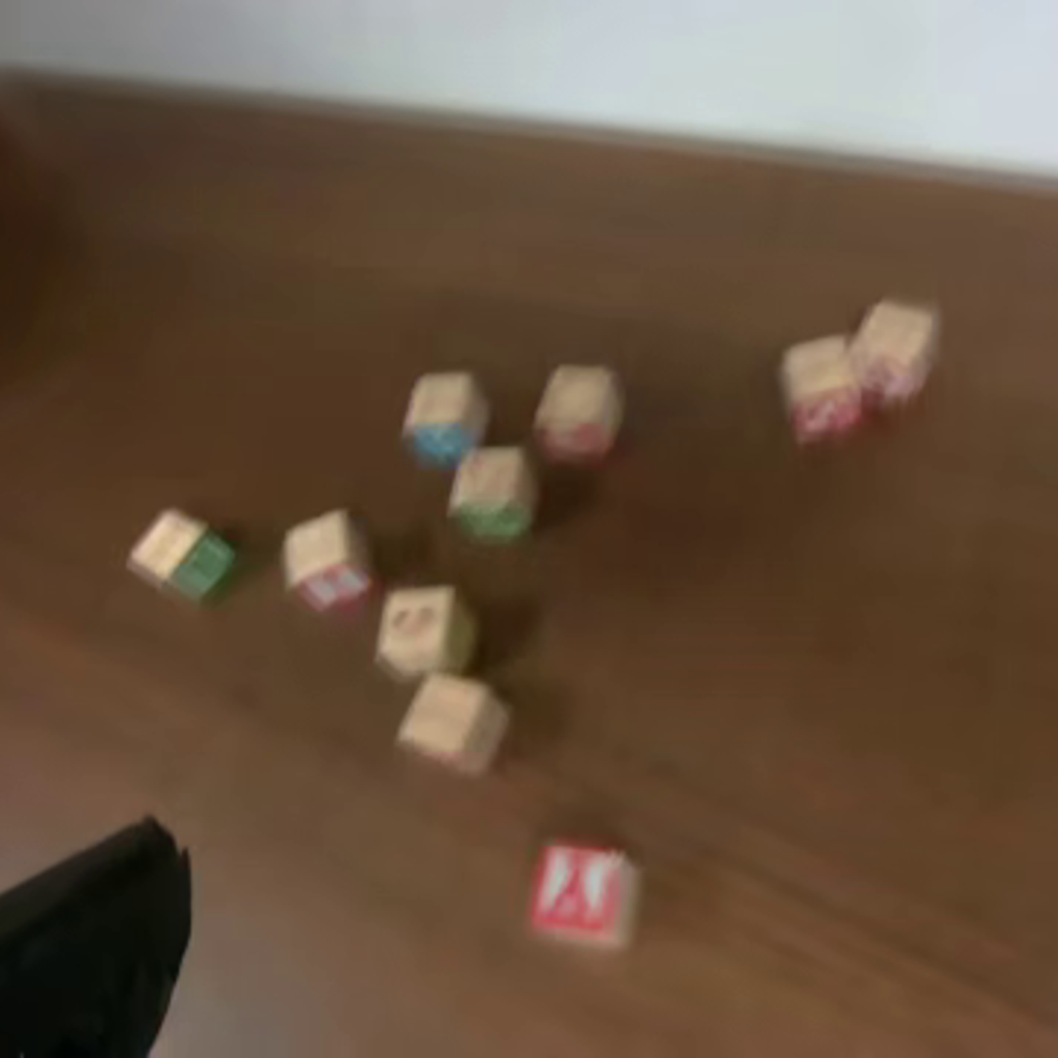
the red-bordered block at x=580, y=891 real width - 3.8 centimeters.
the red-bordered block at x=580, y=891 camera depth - 35.1 centimeters.
